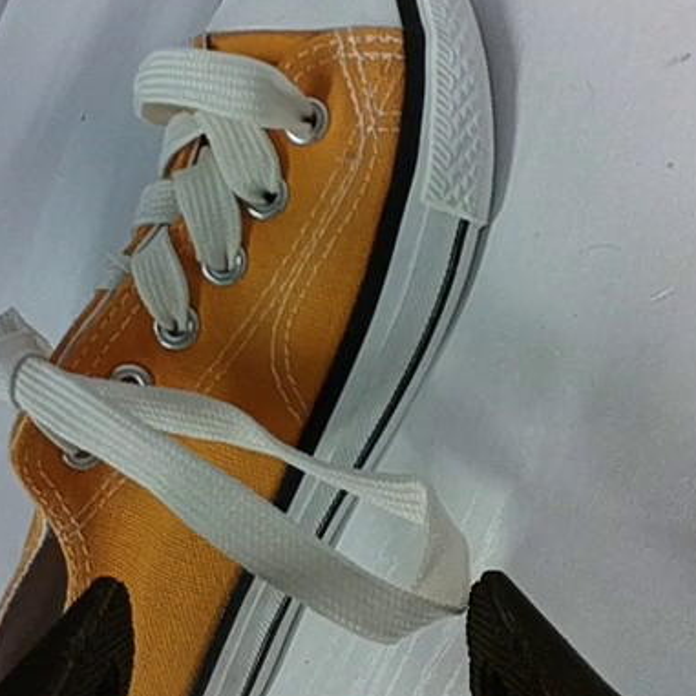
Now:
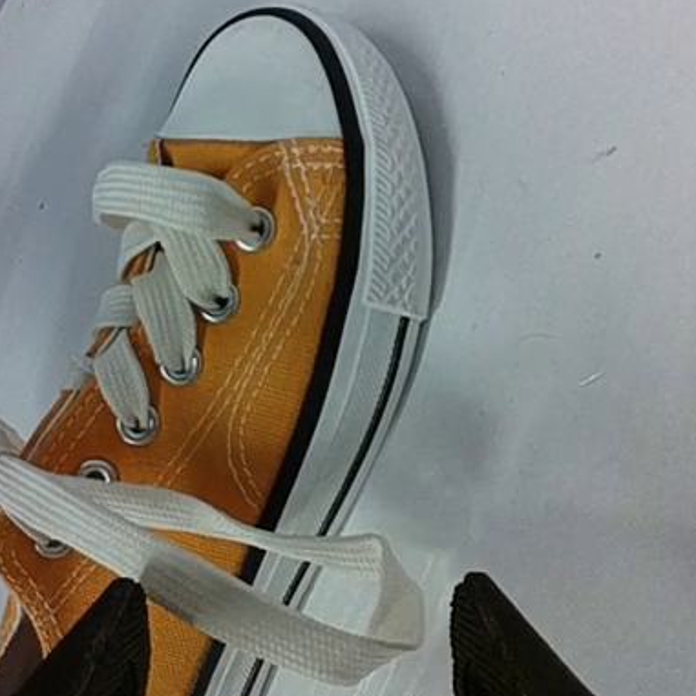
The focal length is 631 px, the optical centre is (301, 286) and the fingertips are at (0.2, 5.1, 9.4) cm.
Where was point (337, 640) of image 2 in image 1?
[376, 590]
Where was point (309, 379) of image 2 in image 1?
[361, 280]
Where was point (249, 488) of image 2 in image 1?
[292, 397]
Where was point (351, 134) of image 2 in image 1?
[411, 24]
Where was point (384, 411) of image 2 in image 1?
[439, 321]
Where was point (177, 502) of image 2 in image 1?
[216, 410]
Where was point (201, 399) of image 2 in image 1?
[245, 300]
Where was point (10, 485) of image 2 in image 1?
[37, 389]
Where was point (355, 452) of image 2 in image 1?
[406, 364]
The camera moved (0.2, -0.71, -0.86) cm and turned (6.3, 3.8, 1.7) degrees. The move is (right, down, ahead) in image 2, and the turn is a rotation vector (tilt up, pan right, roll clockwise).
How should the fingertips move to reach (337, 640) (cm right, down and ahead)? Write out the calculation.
Same point in image 1: (376, 590)
Lens distortion: too large to triangulate
Depth by eye ≈ 9.9 cm
Right of the camera ≈ 0.6 cm
Down from the camera ≈ 6.2 cm
From the fingertips = (right, down, depth) - fingertips = (0.6, 6.2, 9.9) - (0.2, 5.1, 9.4) = (0.4, 1.1, 0.5) cm
Would the fingertips close on that exact spot? maybe
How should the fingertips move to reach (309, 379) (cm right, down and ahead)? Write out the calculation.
Same point in image 1: (361, 280)
Lens distortion: small
Corrected for the turn = (361, 280) rotated by (-6.3, -3.8, -1.7) degrees = (320, 348)
Parallax in y = 348 - 379 = -31 px
Pixels from centre = 348 - 286 = 62 px
Depth = (focal length · move down - pixels from centre · move ahead) / parallax = (631 · (-0.71) - 62 · (-0.86)) / (-31) = (-448.01 - (-53.32)) / (-31) = -394.69 / (-31) = 12.7 cm
Right of the camera = (x - centre x) · depth / focal length = (309 - 301) · 12.7 / 631 = 0.2 cm
Down from the camera = (y - centre y) · depth / focal length = (379 - 286) · 12.7 / 631 = 1.9 cm
From the fingertips = (right, down, depth) - fingertips = (0.2, 1.9, 12.7) - (0.2, 5.1, 9.4) = (0.0, -3.2, 3.3) cm
Would the fingertips close on that exact spot? no
